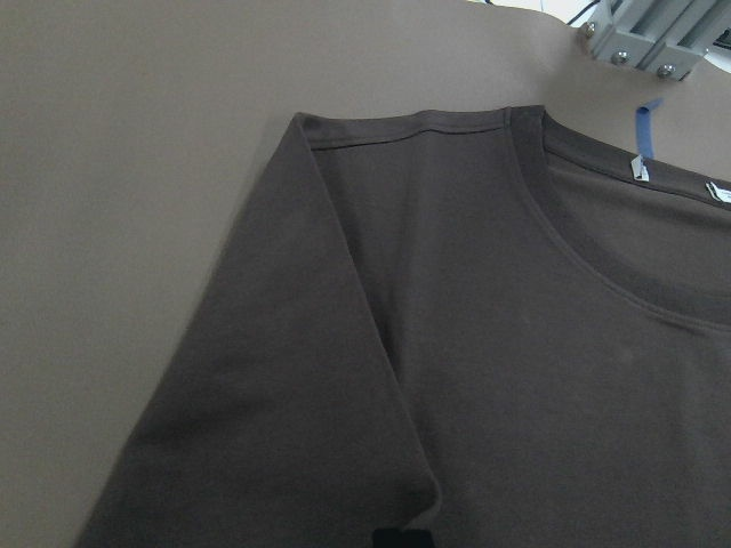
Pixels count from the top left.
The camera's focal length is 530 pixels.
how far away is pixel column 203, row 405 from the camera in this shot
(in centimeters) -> Somewhere near 20.0 centimeters.
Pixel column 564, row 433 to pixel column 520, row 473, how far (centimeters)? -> That's roughly 2.8 centimeters.
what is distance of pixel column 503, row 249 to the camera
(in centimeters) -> It's 26.1 centimeters away.
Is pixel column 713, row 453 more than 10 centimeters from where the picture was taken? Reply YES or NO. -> YES
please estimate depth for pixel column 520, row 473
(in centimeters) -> The depth is 21.4 centimeters.
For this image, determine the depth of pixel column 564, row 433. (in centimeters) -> It's 22.6 centimeters away.
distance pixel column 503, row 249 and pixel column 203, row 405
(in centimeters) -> 15.5 centimeters or so.
